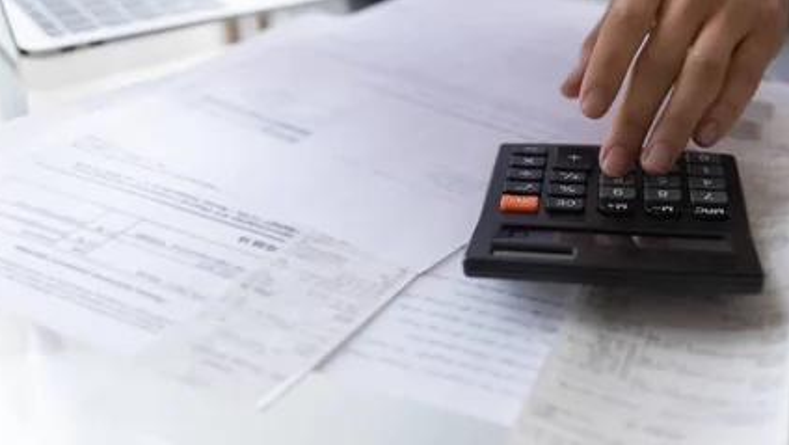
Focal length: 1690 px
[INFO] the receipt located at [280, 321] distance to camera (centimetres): 60.8
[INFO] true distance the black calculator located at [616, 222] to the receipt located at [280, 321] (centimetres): 13.0
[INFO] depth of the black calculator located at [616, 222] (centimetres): 63.4
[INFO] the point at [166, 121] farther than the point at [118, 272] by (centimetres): 9.9
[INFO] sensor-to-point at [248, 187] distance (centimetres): 68.1
